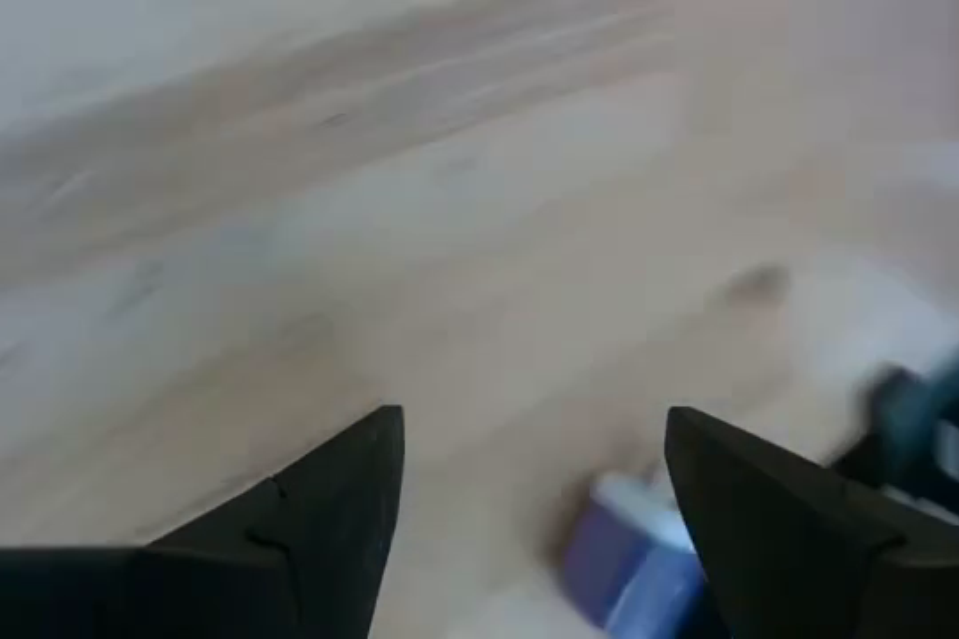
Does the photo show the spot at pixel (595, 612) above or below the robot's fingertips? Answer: below
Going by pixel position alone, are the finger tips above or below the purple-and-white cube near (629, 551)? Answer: above
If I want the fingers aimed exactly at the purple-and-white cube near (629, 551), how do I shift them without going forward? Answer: right: 1.1 in, down: 1.9 in
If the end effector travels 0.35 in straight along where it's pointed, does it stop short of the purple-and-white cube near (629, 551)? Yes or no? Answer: yes
